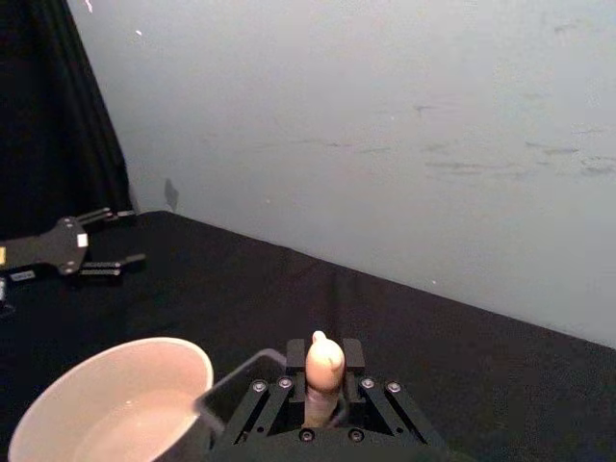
Of the cup at 107,395 and the spot at pixel 36,422, which one is farther from the camera?
The cup at 107,395.

Which is farther out, the spot at pixel 483,338 or the spot at pixel 590,98?
The spot at pixel 483,338.

Which of the two, the spot at pixel 19,416 or the spot at pixel 269,232, is further from the camera?
The spot at pixel 269,232.

Say how far the cup at 107,395 is from the spot at pixel 36,422. [cm]
5.2 centimeters.

Give the 3D distance separating the spot at pixel 483,338 and the spot at pixel 19,416. [cm]
44.7 centimeters.

Which lies at the greater depth: the spot at pixel 165,433 or the spot at pixel 65,112?
The spot at pixel 65,112.

